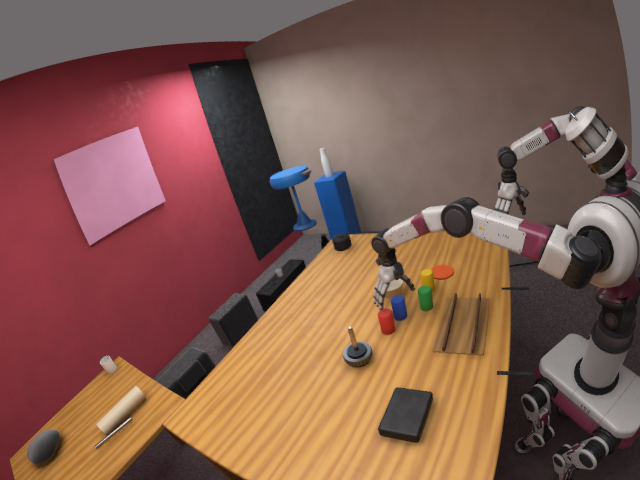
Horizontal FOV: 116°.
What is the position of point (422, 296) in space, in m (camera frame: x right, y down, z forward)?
(0.395, 0.218, 1.157)

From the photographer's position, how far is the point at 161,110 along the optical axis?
2445mm

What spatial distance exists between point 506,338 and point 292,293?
1037 millimetres

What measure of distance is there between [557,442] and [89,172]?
3.368 m

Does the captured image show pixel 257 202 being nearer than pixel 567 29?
No

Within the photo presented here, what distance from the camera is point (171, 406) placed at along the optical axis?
1036mm

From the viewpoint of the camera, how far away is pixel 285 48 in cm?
309.7

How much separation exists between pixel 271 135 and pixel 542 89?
3.092 m

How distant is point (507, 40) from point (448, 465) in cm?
309.3

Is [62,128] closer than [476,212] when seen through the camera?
No

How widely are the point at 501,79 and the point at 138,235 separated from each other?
11.372 ft

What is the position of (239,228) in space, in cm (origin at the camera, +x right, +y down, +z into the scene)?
(-86.5, -12.4, 330.9)

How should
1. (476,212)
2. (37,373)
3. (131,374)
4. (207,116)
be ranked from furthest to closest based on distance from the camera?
(207,116) > (37,373) > (131,374) > (476,212)

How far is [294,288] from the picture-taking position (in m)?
1.633

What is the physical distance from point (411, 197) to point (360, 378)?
2672 mm

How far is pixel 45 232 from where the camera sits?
161.7 cm

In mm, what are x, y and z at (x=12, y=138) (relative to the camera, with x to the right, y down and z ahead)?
(-2115, -698, 1343)

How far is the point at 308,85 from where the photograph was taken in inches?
126.76

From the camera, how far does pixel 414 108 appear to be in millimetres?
2839

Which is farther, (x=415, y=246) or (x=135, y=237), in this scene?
(x=135, y=237)

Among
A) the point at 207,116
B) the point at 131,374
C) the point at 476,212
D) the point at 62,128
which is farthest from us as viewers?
the point at 207,116

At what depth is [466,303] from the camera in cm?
113.0

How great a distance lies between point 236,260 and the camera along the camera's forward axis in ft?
10.691
